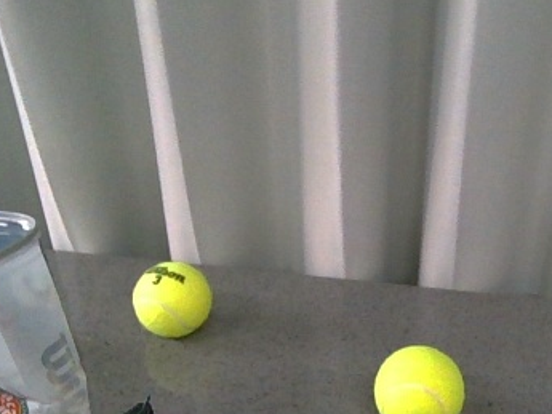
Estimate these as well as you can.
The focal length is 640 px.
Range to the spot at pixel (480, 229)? 62.1cm
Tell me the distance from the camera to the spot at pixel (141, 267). 72.5cm
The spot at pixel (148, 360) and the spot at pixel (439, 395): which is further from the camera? the spot at pixel (148, 360)
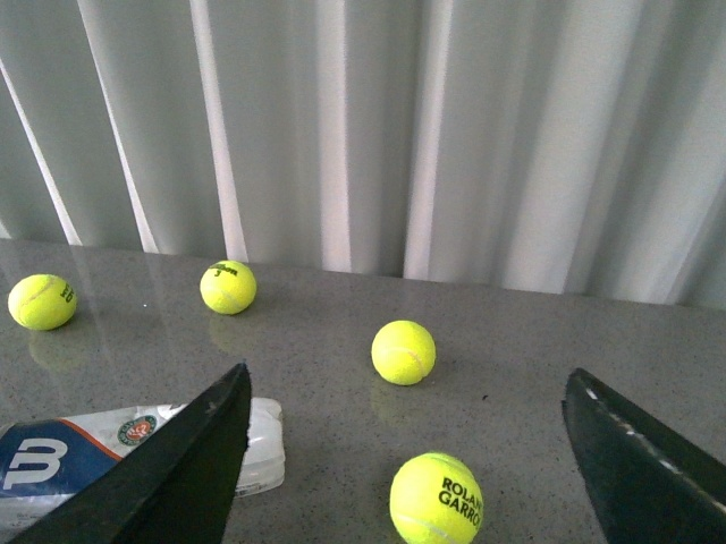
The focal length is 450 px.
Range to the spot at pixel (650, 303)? 65.3cm
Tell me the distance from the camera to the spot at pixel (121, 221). 72.3cm
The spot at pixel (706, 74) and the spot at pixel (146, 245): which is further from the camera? the spot at pixel (146, 245)
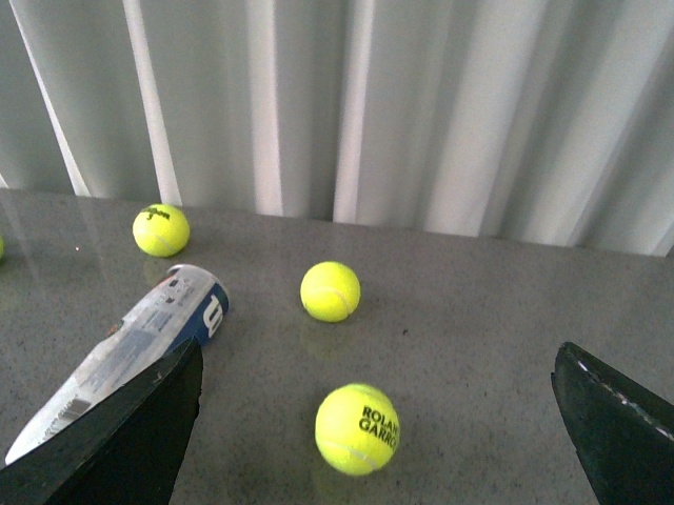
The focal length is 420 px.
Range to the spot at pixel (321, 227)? 65.7cm
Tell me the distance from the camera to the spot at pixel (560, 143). 60.2cm
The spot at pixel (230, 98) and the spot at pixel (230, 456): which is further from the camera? the spot at pixel (230, 98)
